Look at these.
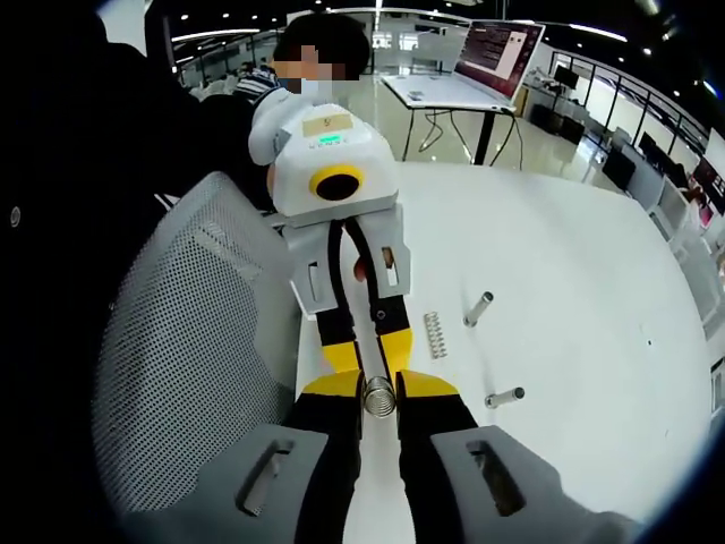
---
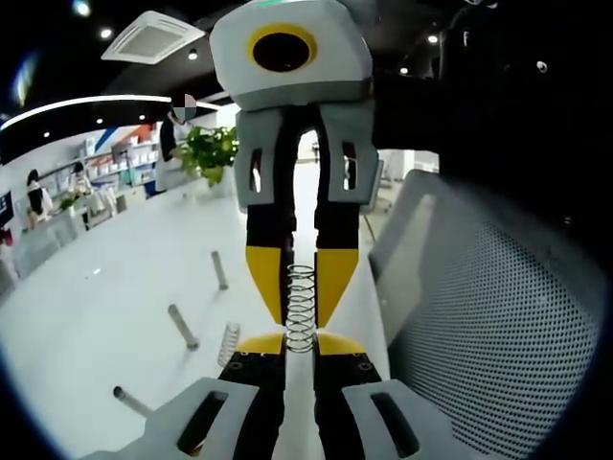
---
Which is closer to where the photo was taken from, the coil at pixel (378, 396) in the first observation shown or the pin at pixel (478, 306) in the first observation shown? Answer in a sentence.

The coil is nearer.

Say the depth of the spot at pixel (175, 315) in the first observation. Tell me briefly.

144 mm or so.

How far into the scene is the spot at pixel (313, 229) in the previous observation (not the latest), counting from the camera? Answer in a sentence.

Its depth is about 152 mm.

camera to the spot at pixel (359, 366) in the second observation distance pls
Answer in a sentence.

It's about 67 mm away.

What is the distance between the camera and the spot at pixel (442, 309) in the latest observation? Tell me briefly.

Maybe 152 mm.

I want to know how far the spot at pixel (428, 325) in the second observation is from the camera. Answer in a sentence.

It's roughly 161 mm from the lens.

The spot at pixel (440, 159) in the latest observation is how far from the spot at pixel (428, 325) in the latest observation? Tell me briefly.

About 208 mm apart.

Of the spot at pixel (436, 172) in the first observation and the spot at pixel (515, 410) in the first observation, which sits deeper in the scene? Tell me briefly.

the spot at pixel (436, 172) in the first observation

